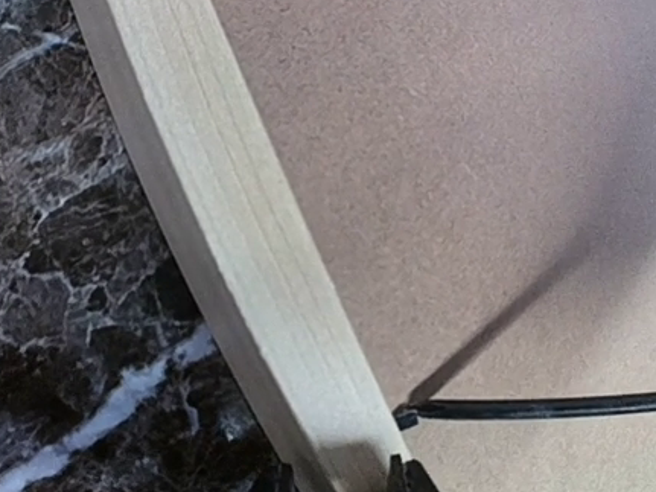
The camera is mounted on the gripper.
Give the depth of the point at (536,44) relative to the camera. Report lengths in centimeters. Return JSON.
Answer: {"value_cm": 14.9}
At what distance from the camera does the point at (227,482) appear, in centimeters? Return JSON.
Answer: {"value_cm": 10.8}
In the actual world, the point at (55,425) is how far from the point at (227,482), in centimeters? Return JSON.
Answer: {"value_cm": 4.0}
